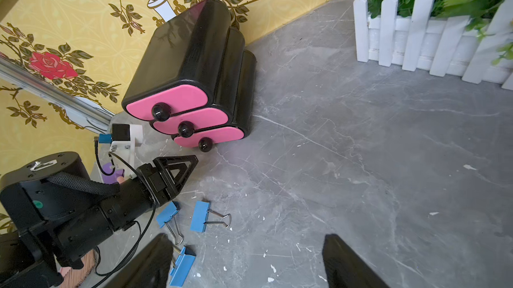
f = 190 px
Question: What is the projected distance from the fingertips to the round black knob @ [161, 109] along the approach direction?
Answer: 24.5 centimeters

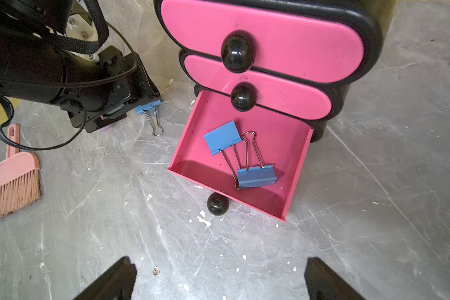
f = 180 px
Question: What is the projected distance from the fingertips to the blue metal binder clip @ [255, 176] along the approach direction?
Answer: 15.8 centimeters

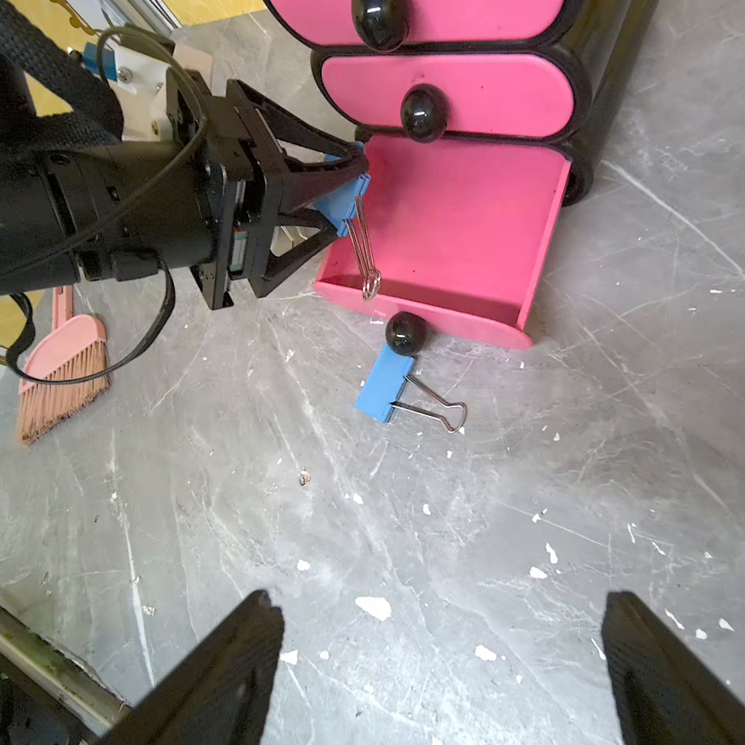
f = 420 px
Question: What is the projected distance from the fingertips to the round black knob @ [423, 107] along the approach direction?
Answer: 23.4 centimeters

